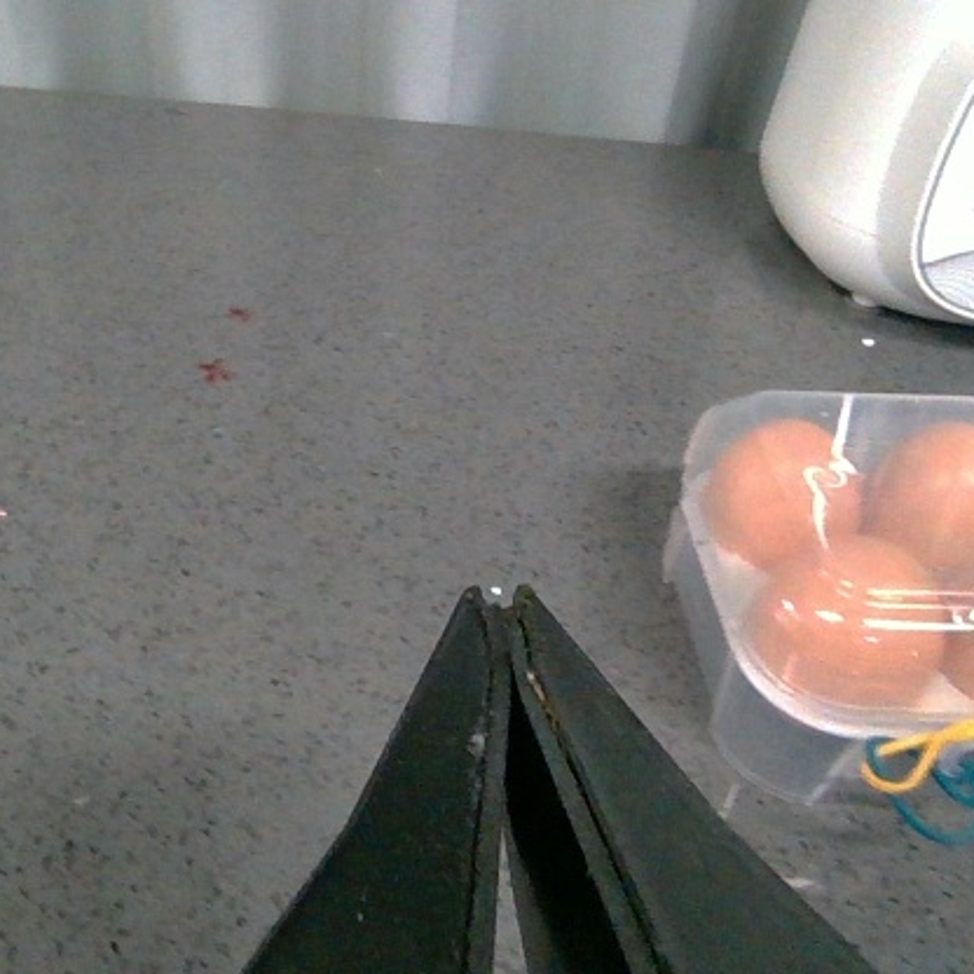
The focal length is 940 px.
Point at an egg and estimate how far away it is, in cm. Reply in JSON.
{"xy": [783, 495], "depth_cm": 23.3}
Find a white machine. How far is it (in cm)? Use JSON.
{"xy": [954, 153], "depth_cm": 36.8}
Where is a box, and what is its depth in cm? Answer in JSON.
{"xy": [787, 738], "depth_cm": 21.6}
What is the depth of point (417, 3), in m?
0.611
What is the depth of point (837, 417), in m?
0.256
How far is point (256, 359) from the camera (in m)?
0.380
